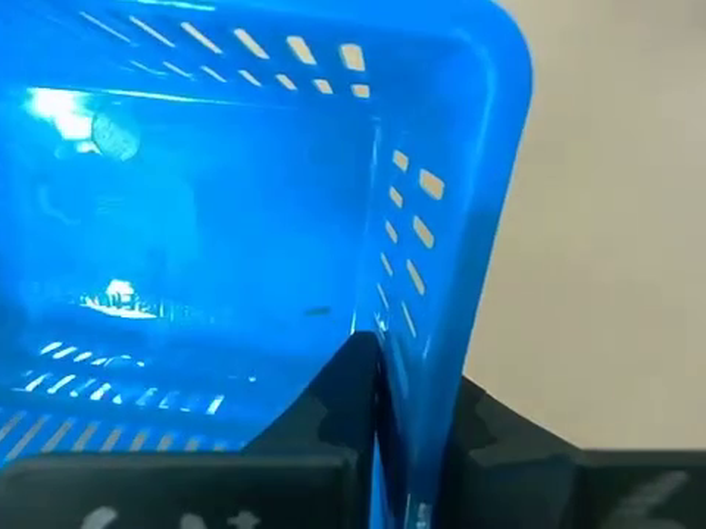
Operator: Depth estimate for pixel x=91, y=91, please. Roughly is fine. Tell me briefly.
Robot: Roughly 6 inches from the viewpoint.
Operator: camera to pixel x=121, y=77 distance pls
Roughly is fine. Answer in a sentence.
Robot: Its depth is about 6 inches.
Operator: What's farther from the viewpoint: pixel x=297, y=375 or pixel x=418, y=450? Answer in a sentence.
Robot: Pixel x=297, y=375 is farther.
